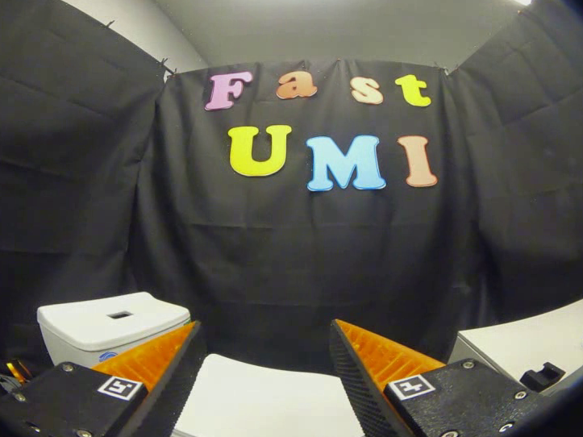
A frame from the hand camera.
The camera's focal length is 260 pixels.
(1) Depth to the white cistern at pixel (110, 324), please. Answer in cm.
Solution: ~41.1 cm
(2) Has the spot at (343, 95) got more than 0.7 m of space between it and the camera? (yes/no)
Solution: yes
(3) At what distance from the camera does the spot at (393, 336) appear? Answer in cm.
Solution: ~107.7 cm
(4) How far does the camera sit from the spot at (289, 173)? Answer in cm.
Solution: ~122.0 cm
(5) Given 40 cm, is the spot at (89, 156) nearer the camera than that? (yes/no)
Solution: no
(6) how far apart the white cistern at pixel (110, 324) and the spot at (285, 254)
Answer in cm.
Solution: ~82.6 cm
